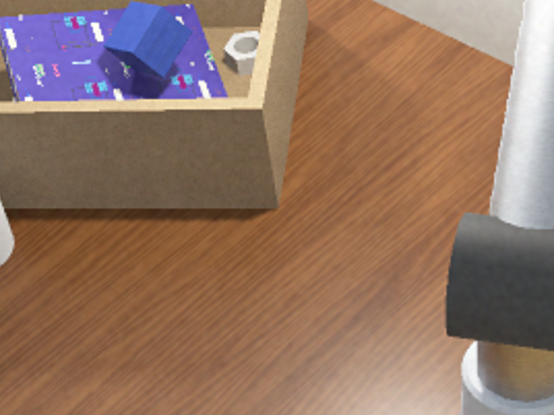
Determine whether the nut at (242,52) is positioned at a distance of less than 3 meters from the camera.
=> yes
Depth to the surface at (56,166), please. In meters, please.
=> I'd say 1.36 meters.
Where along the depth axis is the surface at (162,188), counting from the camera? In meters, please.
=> I'd estimate 1.36 meters.
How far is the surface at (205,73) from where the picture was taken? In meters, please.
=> Somewhere near 1.46 meters.
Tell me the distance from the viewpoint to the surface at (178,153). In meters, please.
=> Somewhere near 1.33 meters.
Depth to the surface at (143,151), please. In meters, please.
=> Somewhere near 1.33 meters.
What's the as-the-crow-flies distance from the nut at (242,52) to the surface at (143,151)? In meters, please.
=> 0.22 meters
